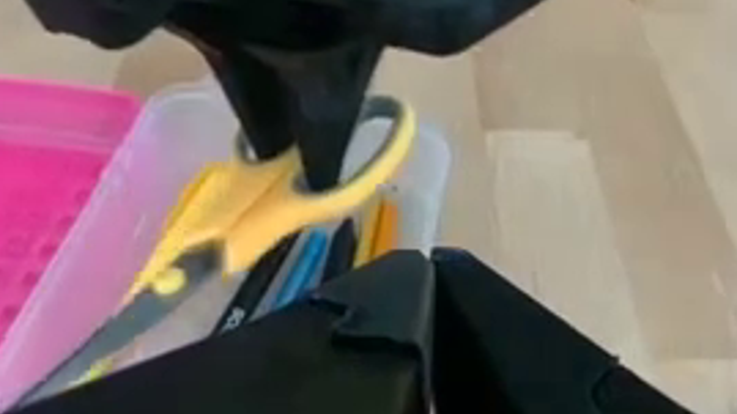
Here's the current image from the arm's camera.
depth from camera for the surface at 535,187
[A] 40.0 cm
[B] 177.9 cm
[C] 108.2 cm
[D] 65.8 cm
[A] 40.0 cm
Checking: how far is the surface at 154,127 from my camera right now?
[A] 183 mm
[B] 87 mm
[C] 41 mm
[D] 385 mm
[D] 385 mm
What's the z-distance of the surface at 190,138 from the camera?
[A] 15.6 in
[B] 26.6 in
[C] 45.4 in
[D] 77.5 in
[A] 15.6 in
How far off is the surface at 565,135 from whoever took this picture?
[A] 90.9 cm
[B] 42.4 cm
[B] 42.4 cm
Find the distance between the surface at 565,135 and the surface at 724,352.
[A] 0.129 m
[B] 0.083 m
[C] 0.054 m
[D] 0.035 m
[A] 0.129 m
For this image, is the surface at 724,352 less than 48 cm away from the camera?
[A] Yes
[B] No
[A] Yes
